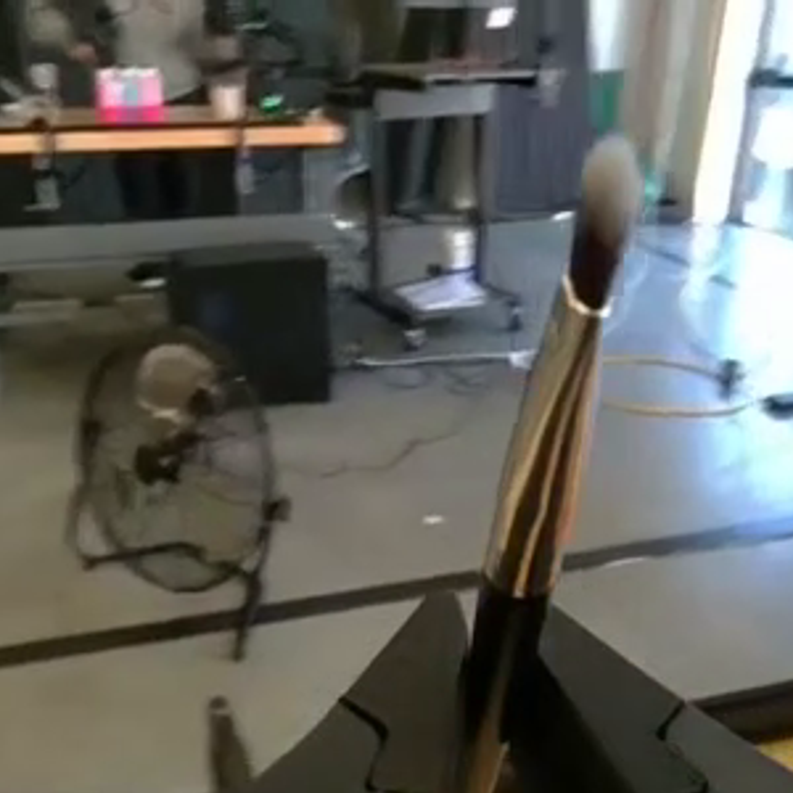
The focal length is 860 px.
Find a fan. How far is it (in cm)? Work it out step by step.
Pixel: (183, 506)
Opposite edges: (148, 579), (216, 345)
Span in pixels = sqrt((216 - 148)^2 + (579 - 345)^2) = 244 px
Physical span ≈ 52.8 cm
Depth = focal length * physical span / span in pixels = 860 * 52.8 / 244 = 186.1 cm
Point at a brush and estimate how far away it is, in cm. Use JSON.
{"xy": [559, 405], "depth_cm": 7.9}
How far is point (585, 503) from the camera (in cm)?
227.7
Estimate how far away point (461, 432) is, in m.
2.625
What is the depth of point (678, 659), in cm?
174.0
